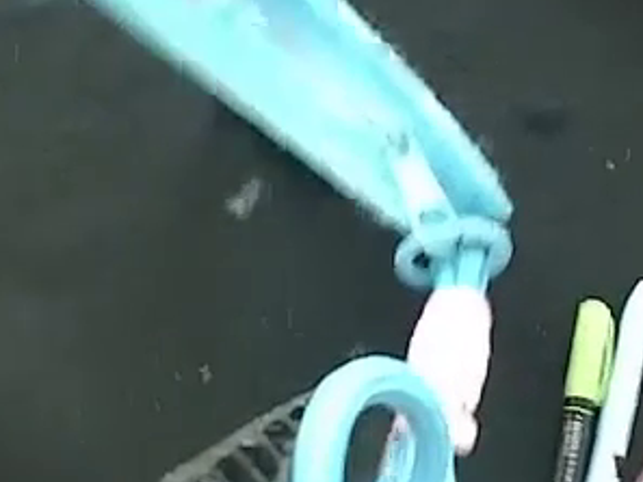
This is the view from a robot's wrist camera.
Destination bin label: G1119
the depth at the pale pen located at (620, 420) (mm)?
356 mm
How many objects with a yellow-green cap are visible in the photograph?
There is one object with a yellow-green cap.
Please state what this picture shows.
The picture shows light blue and pale pinkish-white parts above a dark surface, with a green-and-black pen-like item and a whitish item at the right.
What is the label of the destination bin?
The destination bin label is G1119.
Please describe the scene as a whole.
Light blue parts, including a ring-shaped piece and a long, broad piece, extend over a dark surface, with a pale pinkish-white part between them. A pen-like item with a yellow-green cap and a dark body lies on the right, beside a whitish item that is cut off by the edge of the view. A dark grey slatted object is partly visible at the bottom.
